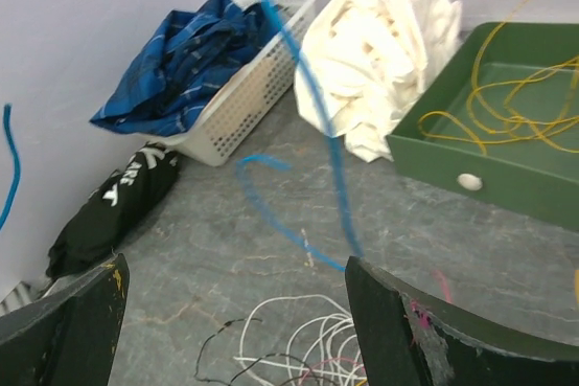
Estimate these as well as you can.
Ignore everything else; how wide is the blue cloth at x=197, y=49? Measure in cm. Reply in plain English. Width-wise, the blue cloth at x=197, y=49 comes in at 11.6 cm.
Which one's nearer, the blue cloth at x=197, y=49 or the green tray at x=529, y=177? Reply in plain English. Looking at the blue cloth at x=197, y=49 and the green tray at x=529, y=177, the camera sits closer to the green tray.
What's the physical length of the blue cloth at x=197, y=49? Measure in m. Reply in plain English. The estimate for the length of the blue cloth at x=197, y=49 is 0.265 m.
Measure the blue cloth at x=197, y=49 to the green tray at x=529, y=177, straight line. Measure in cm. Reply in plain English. The vector from the blue cloth at x=197, y=49 to the green tray at x=529, y=177 has a length of 41.3 cm.
